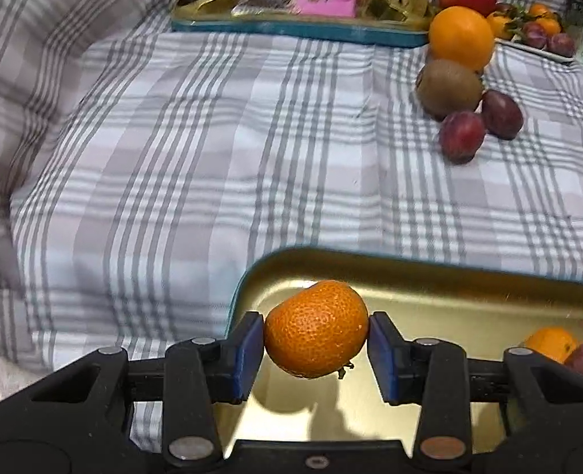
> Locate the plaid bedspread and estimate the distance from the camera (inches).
<259, 147>, 12.3 inches
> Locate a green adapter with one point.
not in frame
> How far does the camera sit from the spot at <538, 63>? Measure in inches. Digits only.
16.7
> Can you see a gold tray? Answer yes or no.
yes
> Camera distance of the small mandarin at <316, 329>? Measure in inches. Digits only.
5.4
